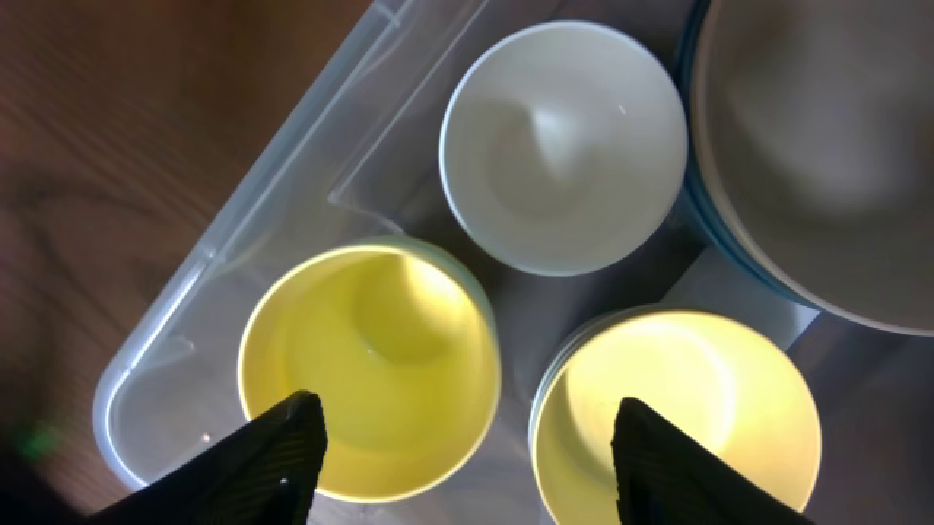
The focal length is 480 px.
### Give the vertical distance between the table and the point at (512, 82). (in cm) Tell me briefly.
Its height is 11.0 cm.

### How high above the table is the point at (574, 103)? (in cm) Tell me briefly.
Its height is 10.4 cm.

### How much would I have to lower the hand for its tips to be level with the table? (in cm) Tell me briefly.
I'd estimate 17.2 cm.

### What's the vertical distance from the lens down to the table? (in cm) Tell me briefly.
It's 26.2 cm up.

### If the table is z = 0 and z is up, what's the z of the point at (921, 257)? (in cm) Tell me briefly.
It's 6.4 cm up.

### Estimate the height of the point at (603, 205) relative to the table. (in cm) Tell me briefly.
Its height is 10.2 cm.

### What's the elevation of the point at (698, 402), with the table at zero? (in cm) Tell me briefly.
Its height is 2.6 cm.

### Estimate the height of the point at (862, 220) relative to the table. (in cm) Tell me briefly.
Its height is 3.9 cm.

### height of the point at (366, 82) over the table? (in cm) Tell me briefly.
Its height is 0.0 cm.

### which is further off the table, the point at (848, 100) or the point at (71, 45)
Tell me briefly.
It's the point at (848, 100).

